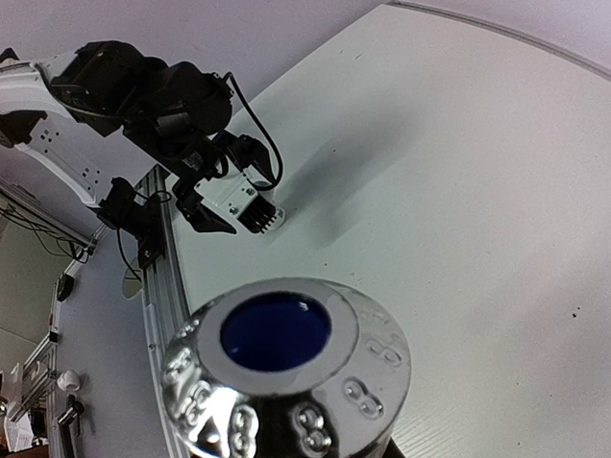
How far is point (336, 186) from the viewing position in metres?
0.46

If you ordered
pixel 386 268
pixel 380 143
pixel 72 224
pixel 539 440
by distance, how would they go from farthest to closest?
pixel 72 224 → pixel 380 143 → pixel 386 268 → pixel 539 440

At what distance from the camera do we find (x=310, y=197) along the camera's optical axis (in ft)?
1.56

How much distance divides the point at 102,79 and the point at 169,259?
1.276 feet

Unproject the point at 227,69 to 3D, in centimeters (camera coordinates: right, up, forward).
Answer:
(-17.9, 36.7, 68.9)

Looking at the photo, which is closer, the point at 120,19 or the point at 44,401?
the point at 120,19

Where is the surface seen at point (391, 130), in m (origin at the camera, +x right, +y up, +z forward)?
(0.126, 0.144, 0.459)

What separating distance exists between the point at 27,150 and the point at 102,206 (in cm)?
18.2

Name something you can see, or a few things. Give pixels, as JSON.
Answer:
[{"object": "faucet", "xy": [285, 368]}]

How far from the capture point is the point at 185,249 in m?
0.58

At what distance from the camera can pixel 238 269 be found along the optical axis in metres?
0.48

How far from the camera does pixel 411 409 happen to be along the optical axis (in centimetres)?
27.0

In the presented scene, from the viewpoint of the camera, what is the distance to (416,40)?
1.778 feet

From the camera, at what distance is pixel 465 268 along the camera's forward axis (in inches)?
12.27

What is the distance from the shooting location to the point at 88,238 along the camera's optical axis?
2.609ft

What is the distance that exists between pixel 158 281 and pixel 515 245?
559 millimetres

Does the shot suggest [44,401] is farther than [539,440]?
Yes

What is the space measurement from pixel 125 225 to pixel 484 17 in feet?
2.70
